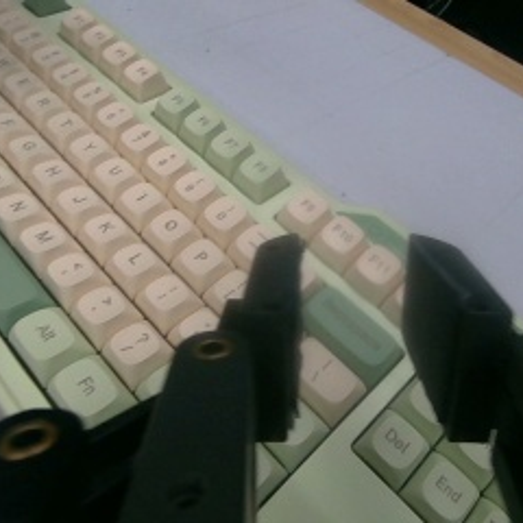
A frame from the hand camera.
(1) What horizontal direction, left or right, takes the keyboard at x=77, y=201 to the green key at x=341, y=323 in this picture? Return JSON.
Solution: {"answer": "right"}
(2) Holding the camera still, in which sideways direction must the Ctrl key at x=86, y=388 be moved to be centred in the image? Return JSON.
Solution: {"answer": "right"}
(3) Toward the keyboard at x=77, y=201, does the green key at x=341, y=323 need to move up or down in the image? Return JSON.
Solution: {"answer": "up"}
(4) If the robot picked up the Ctrl key at x=86, y=388 and carried it over to the keyboard at x=77, y=201, would it move up or down in the image? Return JSON.
Solution: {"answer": "up"}
(5) Based on the photo, is the green key at x=341, y=323 too wide to grip with fingers that open to 0.28 inches? Return JSON.
Solution: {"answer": true}
